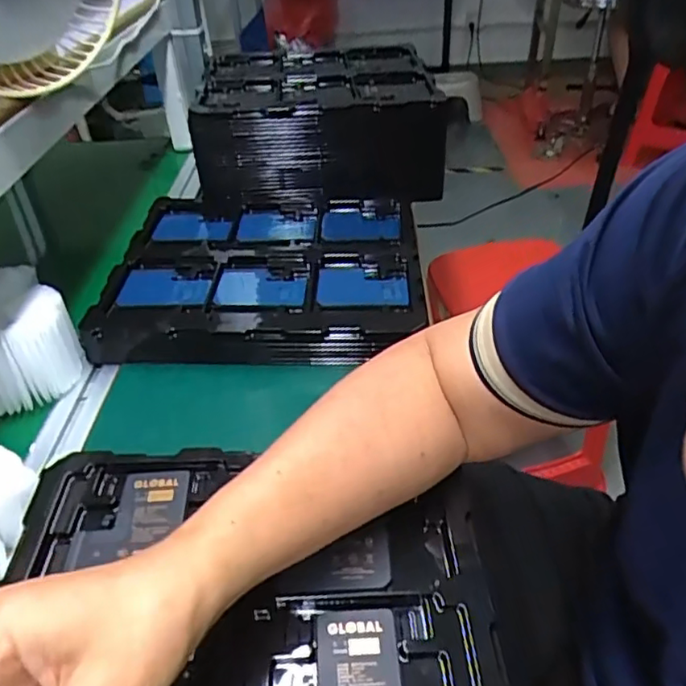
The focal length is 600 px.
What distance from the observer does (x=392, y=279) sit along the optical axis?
59.6 centimetres

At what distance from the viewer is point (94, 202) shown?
3.232ft

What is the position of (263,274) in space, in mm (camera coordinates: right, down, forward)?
(-82, -71, 617)

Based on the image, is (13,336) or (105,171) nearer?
(13,336)

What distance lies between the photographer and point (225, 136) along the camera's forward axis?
716 mm

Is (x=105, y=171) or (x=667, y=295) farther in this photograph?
(x=105, y=171)

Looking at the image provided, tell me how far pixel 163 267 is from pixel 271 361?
0.596ft

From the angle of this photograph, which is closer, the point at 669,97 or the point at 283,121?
the point at 283,121

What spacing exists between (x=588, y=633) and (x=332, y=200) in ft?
1.690

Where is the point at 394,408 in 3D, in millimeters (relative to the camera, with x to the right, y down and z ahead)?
(30, 39, 355)

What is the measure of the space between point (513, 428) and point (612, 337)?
109 millimetres

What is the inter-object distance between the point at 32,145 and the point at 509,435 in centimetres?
49.8

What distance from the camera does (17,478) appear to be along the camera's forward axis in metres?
0.406

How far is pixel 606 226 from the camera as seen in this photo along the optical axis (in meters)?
0.285

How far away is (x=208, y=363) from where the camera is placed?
21.86 inches

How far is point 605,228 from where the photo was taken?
284mm

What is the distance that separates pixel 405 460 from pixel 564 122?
86.08 inches

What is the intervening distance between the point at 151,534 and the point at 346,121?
0.513 m

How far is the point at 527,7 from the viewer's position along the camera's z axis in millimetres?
2434

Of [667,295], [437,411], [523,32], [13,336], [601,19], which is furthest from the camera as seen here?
[523,32]

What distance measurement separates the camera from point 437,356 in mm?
380

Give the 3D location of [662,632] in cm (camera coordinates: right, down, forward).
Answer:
(14.5, 13.1, 27.1)

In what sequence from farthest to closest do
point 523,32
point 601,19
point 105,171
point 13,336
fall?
point 523,32
point 601,19
point 105,171
point 13,336
